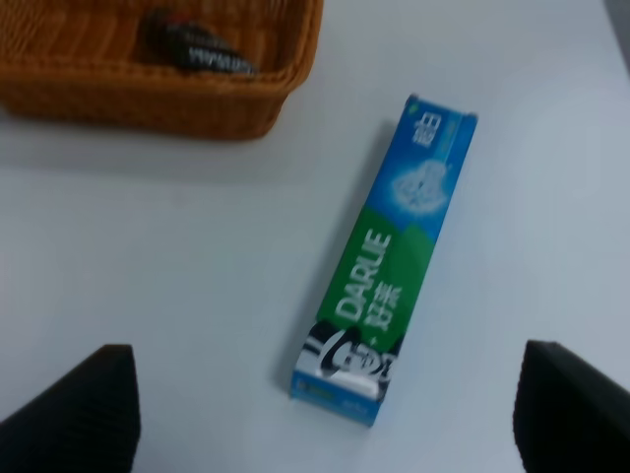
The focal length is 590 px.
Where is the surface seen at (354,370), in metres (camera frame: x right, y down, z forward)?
(0.024, 0.075, 0.345)

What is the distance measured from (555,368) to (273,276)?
0.328m

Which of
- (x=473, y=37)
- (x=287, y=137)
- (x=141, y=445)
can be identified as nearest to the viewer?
(x=141, y=445)

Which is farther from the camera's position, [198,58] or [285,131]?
[285,131]

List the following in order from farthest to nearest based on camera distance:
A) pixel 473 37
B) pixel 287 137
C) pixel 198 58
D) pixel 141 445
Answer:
pixel 473 37 > pixel 287 137 > pixel 198 58 > pixel 141 445

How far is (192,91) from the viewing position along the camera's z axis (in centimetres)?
40.0

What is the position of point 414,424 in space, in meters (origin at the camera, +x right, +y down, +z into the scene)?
(0.063, 0.113, 0.368)

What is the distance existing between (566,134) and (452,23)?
0.534 feet

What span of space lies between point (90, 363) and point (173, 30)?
15.04 inches

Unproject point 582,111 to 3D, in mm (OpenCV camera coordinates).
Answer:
(232, -111, 516)

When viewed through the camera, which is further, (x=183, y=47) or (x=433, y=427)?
(x=183, y=47)

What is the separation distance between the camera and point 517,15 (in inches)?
23.02

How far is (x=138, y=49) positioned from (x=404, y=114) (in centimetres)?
23.3

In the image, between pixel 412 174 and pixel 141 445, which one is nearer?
pixel 141 445

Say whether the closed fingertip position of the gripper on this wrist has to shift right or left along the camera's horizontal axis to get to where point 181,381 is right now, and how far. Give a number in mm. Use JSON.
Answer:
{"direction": "left", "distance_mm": 89}

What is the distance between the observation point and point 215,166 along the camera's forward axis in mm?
478

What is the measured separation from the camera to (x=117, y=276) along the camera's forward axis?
1.386 ft

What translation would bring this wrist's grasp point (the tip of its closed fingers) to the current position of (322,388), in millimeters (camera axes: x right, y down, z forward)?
(1, 57, 230)

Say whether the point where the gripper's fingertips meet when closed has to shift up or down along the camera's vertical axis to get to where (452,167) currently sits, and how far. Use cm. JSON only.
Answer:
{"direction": "up", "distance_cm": 8.3}

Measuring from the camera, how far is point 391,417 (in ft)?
1.216

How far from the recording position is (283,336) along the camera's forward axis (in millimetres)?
400

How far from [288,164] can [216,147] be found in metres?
0.062

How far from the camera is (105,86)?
0.406 m

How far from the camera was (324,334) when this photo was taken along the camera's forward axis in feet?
1.169

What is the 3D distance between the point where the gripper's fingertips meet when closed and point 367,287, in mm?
256

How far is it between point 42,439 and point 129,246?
366 millimetres

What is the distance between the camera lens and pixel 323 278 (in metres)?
0.424
